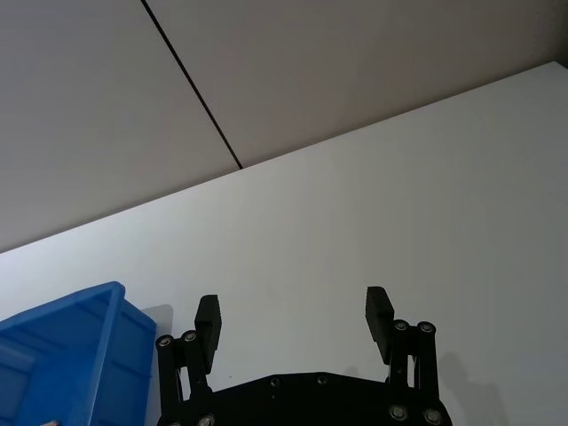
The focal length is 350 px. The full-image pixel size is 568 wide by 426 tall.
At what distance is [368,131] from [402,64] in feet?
0.293

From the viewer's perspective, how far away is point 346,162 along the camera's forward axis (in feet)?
1.442

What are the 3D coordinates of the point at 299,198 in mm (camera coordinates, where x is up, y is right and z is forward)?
(18, 22, 428)

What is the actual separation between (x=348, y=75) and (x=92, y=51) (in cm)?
29.6

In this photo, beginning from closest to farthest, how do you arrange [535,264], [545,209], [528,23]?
[535,264], [545,209], [528,23]

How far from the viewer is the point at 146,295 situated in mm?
415

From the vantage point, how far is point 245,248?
1.336 feet

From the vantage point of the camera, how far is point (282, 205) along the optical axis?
1.412 ft

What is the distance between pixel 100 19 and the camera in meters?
0.364

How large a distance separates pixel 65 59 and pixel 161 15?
0.407 feet

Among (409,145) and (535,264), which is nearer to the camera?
(535,264)

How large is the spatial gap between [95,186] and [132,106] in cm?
16.0

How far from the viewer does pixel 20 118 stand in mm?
437

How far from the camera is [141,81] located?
0.415 m

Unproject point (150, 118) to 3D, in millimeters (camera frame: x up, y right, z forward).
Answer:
(123, -170, 451)

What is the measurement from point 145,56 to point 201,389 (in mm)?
385

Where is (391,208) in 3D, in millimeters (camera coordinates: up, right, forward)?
(6, 116, 369)

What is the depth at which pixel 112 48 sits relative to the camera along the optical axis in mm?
385

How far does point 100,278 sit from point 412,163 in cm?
42.2

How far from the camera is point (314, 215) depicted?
0.402m

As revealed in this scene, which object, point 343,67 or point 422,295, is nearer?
point 422,295

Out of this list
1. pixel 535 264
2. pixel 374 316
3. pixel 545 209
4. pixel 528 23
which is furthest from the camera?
pixel 528 23
